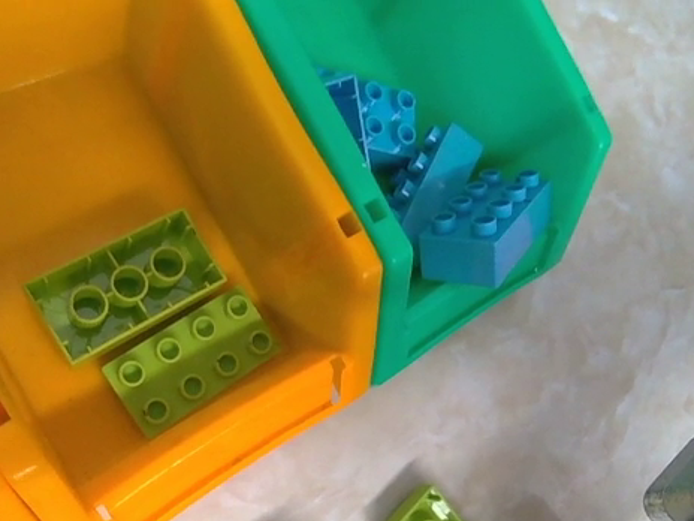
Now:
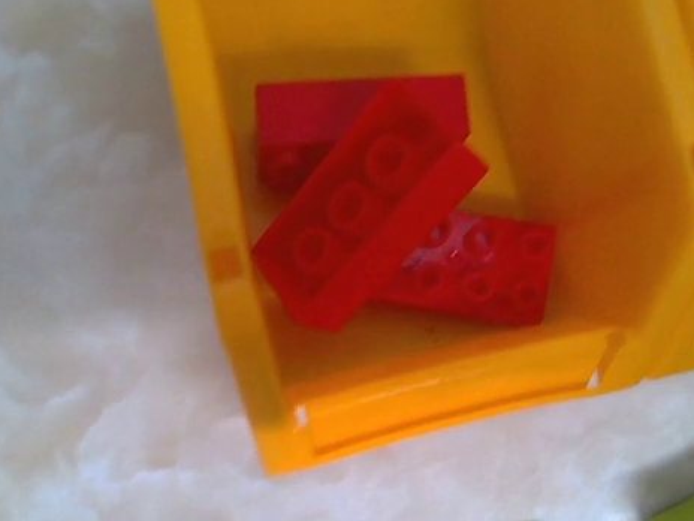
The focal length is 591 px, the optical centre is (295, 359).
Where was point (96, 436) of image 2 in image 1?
out of view
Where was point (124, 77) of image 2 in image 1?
out of view
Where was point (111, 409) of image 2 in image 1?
out of view
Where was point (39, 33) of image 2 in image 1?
out of view
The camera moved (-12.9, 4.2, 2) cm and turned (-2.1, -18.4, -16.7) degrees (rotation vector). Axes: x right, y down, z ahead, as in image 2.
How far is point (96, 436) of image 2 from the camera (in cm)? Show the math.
In image 1: out of view, so can't triangulate
Estimated depth ~ 20.1 cm
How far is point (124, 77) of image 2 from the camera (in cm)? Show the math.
In image 1: out of view, so can't triangulate
Estimated depth ~ 20.4 cm
